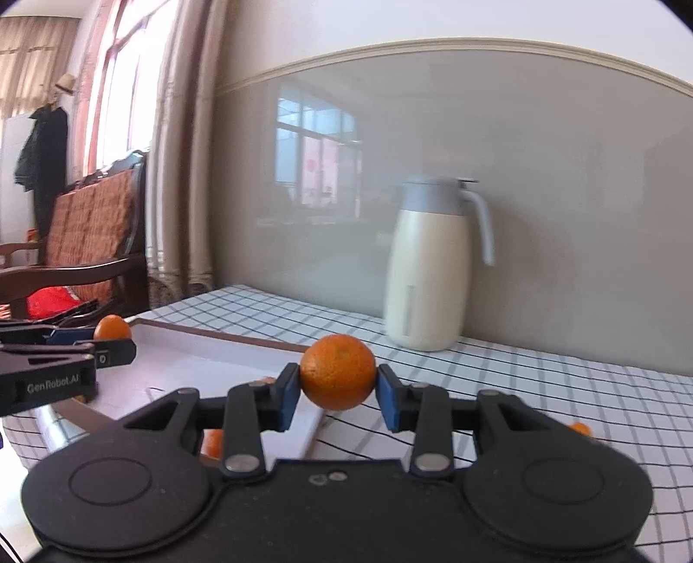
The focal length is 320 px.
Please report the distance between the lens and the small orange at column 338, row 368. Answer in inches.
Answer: 4.9 inches
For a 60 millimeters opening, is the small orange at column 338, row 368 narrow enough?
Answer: Yes
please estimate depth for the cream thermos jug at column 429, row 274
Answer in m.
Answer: 0.463 meters
